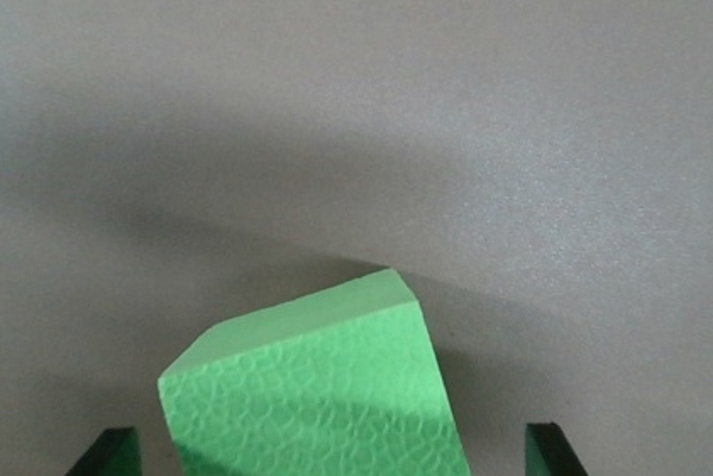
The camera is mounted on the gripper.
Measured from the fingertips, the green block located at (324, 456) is 3 centimetres away.
